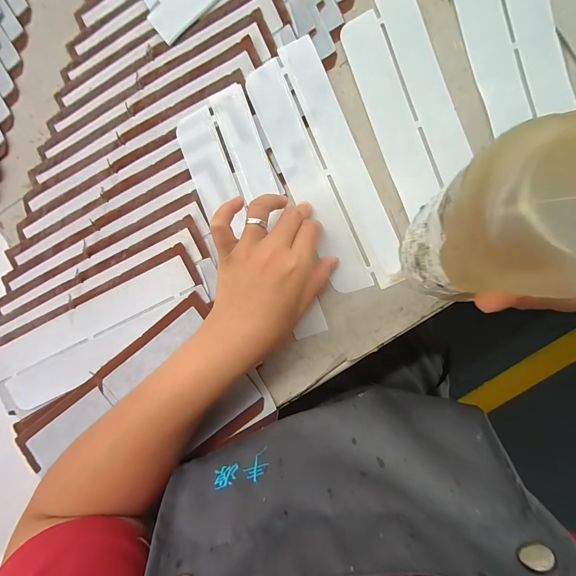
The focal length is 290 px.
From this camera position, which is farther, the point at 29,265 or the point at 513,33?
the point at 29,265

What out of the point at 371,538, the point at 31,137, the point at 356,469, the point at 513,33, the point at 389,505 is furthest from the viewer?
the point at 31,137

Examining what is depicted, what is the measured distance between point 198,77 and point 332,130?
12.9cm

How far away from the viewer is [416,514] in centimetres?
16.4

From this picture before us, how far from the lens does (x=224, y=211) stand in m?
0.209

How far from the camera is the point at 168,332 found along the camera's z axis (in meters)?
0.277

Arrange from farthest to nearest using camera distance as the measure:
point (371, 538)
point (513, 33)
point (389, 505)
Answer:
point (513, 33) → point (389, 505) → point (371, 538)

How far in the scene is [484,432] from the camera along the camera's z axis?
21.5 centimetres

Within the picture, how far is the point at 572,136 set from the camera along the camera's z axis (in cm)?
9.6

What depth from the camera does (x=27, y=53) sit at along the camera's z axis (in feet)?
0.922

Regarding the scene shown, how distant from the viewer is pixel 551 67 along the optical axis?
0.801 ft

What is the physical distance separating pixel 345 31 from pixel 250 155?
0.135m

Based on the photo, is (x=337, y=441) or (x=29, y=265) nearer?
(x=337, y=441)

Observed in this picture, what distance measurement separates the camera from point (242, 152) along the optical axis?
261 mm

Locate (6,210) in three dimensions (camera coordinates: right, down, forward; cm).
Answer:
(-28.4, -7.9, 29.5)

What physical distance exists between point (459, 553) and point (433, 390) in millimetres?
306

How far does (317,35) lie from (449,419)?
34.4 cm

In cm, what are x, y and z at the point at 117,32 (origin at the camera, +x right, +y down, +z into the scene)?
(-15.6, -23.5, 26.8)

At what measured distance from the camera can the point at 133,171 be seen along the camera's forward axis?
10.60 inches

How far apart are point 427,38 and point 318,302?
0.245m

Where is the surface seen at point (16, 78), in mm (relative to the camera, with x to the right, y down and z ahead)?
(-264, -203, 284)

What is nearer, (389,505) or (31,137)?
(389,505)

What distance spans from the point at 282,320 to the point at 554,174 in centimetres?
15.7
